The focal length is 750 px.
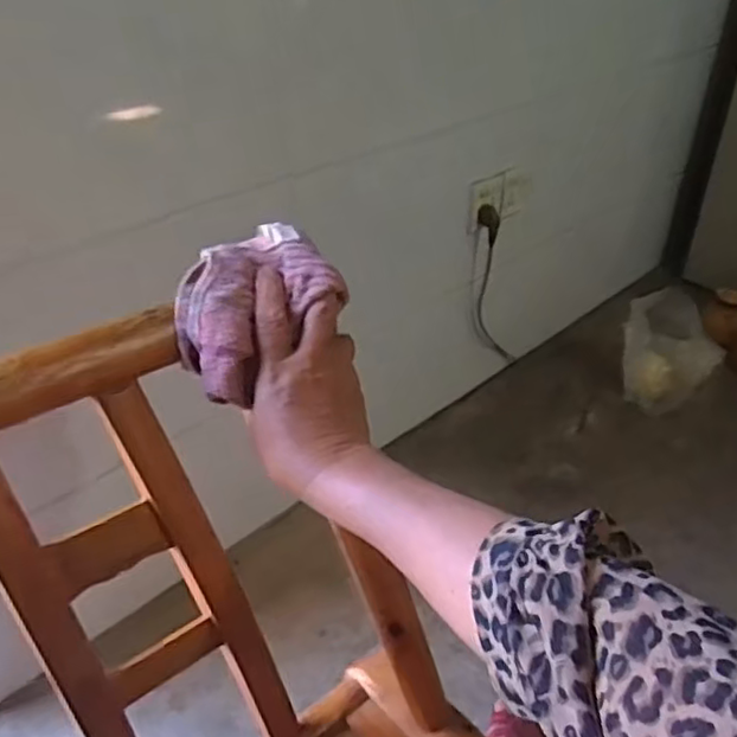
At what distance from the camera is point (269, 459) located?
20.29 inches

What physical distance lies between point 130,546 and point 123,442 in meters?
0.070

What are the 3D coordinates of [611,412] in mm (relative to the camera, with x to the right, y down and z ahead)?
(515, 93, 1528)

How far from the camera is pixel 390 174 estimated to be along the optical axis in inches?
53.11

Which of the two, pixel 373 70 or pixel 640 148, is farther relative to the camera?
pixel 640 148

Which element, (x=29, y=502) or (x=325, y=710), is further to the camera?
(x=29, y=502)

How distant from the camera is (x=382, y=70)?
50.50 inches

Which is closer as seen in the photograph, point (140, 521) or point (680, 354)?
point (140, 521)

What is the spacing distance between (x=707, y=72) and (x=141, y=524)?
1810mm

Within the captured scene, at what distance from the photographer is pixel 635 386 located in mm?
1521

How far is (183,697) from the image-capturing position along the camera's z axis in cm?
103.0

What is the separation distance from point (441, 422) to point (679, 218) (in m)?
0.995

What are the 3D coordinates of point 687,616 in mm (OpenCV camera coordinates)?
(137, 106, 295)

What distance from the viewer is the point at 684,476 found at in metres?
1.350

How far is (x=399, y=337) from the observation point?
1446mm

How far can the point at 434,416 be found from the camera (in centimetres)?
149.8

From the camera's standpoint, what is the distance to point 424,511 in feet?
1.382

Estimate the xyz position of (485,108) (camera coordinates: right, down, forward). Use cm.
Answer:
(28.4, -59.5, 182.9)

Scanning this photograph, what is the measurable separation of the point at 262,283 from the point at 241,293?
0.016 m

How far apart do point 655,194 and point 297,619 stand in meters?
1.401

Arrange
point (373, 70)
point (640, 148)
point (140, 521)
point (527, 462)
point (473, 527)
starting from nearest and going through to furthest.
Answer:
point (473, 527) → point (140, 521) → point (373, 70) → point (527, 462) → point (640, 148)

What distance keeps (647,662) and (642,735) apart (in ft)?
0.101

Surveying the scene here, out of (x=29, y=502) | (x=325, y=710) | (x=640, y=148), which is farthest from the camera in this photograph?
(x=640, y=148)
